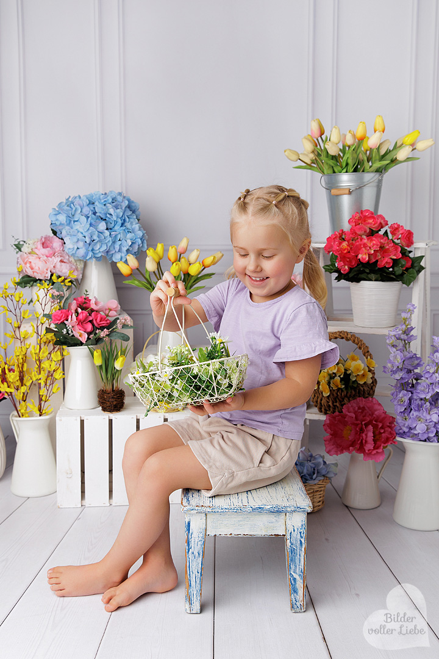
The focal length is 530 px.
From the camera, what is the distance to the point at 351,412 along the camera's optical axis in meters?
1.88

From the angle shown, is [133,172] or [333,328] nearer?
[333,328]

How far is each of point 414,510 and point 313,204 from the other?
1.52 meters

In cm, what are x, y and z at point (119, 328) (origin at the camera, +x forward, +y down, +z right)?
(213, 0, -40)

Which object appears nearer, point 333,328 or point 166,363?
point 166,363

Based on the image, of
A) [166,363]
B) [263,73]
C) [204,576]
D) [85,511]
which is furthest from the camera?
[263,73]

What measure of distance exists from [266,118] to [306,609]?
2.13 meters

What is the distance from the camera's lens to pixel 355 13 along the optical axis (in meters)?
2.57

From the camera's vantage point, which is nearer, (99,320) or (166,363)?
(166,363)

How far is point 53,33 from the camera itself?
8.36ft

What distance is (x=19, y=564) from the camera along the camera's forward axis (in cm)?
155

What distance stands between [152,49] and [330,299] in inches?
57.8

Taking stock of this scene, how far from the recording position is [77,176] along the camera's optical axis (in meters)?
2.62

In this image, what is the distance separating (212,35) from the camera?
255cm

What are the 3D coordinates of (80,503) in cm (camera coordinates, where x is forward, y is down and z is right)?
(195, 63, -51)

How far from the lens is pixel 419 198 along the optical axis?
268cm

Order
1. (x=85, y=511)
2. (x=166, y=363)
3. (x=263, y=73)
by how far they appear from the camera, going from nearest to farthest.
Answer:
(x=166, y=363) → (x=85, y=511) → (x=263, y=73)

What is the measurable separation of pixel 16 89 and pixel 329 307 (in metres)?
1.82

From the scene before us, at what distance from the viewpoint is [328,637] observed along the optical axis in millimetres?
1249

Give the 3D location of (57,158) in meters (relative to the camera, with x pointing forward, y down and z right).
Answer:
(2.61, -0.83, -0.79)

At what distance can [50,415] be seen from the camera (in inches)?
81.8

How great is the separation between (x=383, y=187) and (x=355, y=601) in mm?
1984

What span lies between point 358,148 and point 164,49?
1.12 metres
